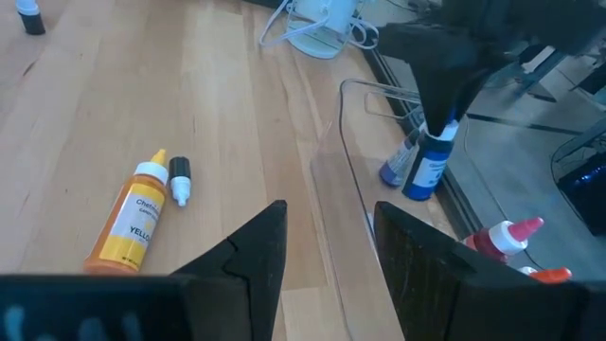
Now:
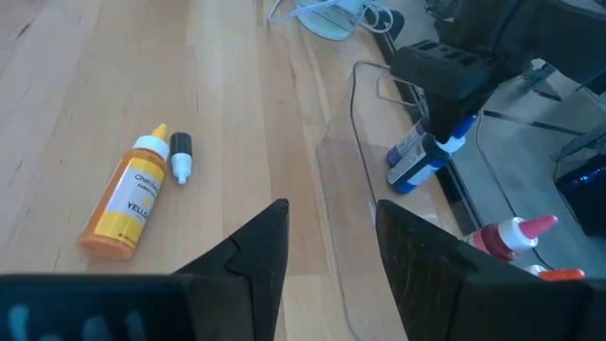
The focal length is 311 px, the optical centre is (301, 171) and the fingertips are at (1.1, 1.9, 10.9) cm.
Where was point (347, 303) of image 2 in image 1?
[347, 312]
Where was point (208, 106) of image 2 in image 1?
[205, 129]
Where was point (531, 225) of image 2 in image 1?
[520, 228]
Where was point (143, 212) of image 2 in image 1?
[145, 235]
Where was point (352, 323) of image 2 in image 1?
[352, 331]
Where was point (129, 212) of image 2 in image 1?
[132, 236]
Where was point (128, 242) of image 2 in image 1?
[132, 265]
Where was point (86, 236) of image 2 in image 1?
[92, 261]
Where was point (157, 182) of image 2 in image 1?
[158, 205]
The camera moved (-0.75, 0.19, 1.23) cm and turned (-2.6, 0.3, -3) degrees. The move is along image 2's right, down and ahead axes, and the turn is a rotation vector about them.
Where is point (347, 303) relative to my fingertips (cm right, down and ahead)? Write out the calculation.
Same point in image 1: (347, 312)
Lens distortion: small
Without the rotation = (347, 312) rotated by (2.6, -0.3, 3) degrees = (338, 297)
Parallax in x = 338 − 347 = -9 px, too small to triangulate
Estimated depth ≈ 27.2 cm
Right of the camera = (x − centre x) × depth / focal length = (347 − 301) × 27.2 / 311 = 4.0 cm
Down from the camera = (y − centre y) × depth / focal length = (303 − 171) × 27.2 / 311 = 11.5 cm
From the fingertips = (right, down, depth) − fingertips = (4.0, 11.5, 27.2) − (1.1, 1.9, 10.9) = (2.9, 9.6, 16.3) cm
Between the fingers? no
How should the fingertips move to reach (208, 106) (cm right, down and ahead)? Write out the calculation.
Same point in image 1: (205, 129)
Lens distortion: small
Without the rotation = (205, 129) rotated by (2.6, -0.3, 3) degrees = (205, 109)
Parallax in x = 205 − 208 = -3 px, too small to triangulate
Estimated depth ≈ 33.6 cm
Right of the camera = (x − centre x) × depth / focal length = (208 − 301) × 33.6 / 311 = -10.0 cm
Down from the camera = (y − centre y) × depth / focal length = (106 − 171) × 33.6 / 311 = -7.0 cm
From the fingertips = (right, down, depth) − fingertips = (-10.0, -7.0, 33.6) − (1.1, 1.9, 10.9) = (-11.1, -8.9, 22.7) cm
Between the fingers? no
